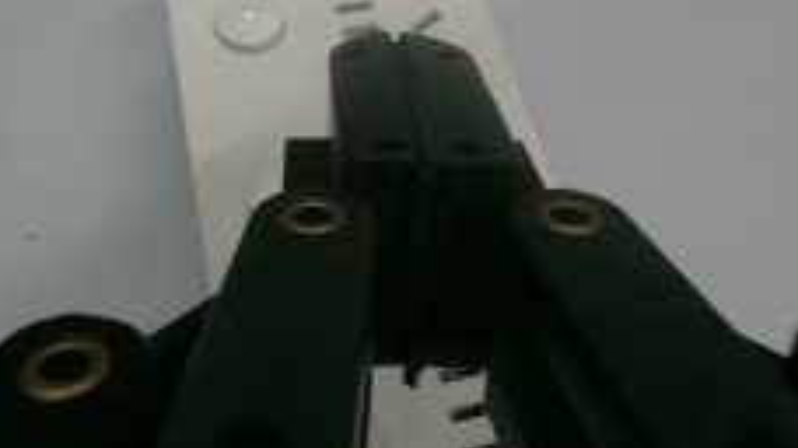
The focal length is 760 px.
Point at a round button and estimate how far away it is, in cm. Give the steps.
Location: (250, 15)
Endpoints: (227, 45), (272, 0)
Apparent size = √((272 - 227)² + (45 - 0)²) = 64 px
Real size ≈ 1.4 cm
Distance = focal length × real size / apparent size = 760 × 1.4 / 64 = 16.6 cm
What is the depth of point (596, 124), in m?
0.189
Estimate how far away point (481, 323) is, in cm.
8.7
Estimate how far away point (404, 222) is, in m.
0.086
